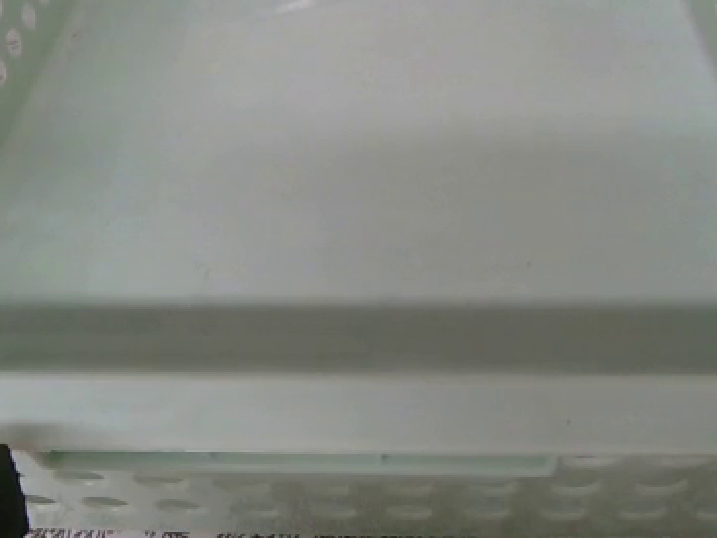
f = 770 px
Estimate how far the pale green perforated plastic basket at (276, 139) sits to the left or right of the gripper tips. (in cm)
=> Left: 3.5 cm
Robot self-check: advance 8.5 cm in gripper direction; still short of the pale green perforated plastic basket?
=> Yes
